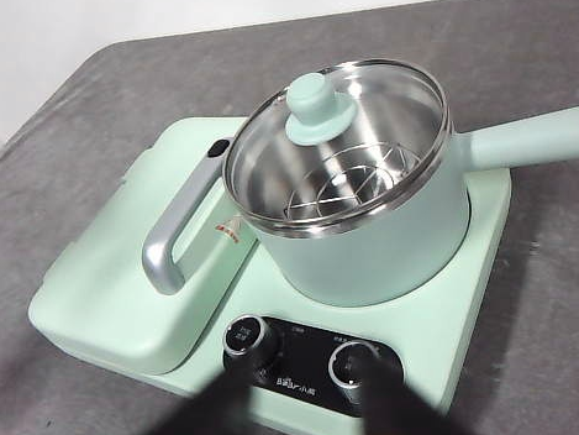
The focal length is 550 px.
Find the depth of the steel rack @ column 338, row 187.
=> The steel rack @ column 338, row 187 has a depth from the camera of 14.4 inches.
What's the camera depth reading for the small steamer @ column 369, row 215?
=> The camera depth at the small steamer @ column 369, row 215 is 12.6 inches.
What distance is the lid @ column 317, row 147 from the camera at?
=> The camera sees the lid @ column 317, row 147 at a depth of 14.7 inches.
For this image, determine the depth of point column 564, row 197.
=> The camera depth at point column 564, row 197 is 17.5 inches.
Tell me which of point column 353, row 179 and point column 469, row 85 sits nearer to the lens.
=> Between point column 469, row 85 and point column 353, row 179, the nearer to the camera turns out to be point column 353, row 179.
